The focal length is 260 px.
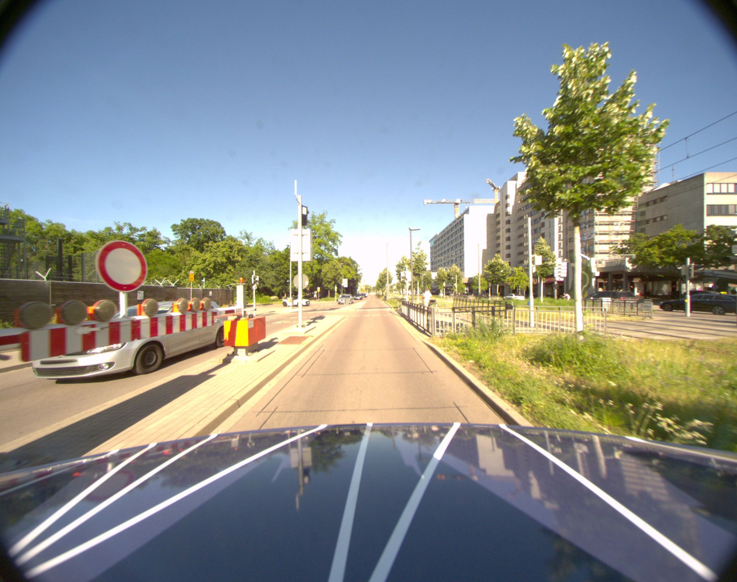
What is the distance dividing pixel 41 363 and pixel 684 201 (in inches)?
2917

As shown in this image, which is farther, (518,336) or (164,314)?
(518,336)

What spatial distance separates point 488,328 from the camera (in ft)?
23.5

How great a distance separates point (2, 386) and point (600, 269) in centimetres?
5355

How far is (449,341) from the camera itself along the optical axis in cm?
767

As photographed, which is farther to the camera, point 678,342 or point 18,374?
point 678,342

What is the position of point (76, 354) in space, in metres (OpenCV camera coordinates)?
(-2.84, 0.58, 2.51)

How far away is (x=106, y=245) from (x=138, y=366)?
42.8 m

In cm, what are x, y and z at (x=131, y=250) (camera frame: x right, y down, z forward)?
(-3407, -616, 3701)

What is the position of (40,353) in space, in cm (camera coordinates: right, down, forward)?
(-284, 51, 223)

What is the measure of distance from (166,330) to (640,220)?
77.6m

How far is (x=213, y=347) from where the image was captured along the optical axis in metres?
7.53

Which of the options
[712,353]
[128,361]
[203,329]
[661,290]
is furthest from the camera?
[661,290]

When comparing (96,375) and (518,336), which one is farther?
(518,336)

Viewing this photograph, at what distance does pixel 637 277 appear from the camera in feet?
153

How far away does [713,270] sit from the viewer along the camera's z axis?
35807 mm

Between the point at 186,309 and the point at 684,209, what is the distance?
72.8 metres

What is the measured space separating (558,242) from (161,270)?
78423mm

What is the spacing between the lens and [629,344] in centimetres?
770

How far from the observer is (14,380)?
2070 mm

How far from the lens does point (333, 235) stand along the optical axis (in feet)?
198

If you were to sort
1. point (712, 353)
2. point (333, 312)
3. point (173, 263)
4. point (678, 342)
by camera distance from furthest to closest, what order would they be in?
point (173, 263) > point (333, 312) > point (678, 342) > point (712, 353)

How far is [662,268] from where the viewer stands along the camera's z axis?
35.6 metres
